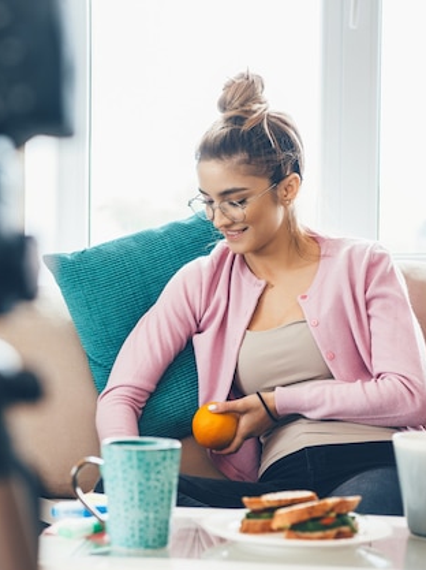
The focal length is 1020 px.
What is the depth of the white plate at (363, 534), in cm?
118.0
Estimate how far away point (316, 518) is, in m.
1.158
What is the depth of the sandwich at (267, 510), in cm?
119.6
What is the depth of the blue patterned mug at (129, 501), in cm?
114.7
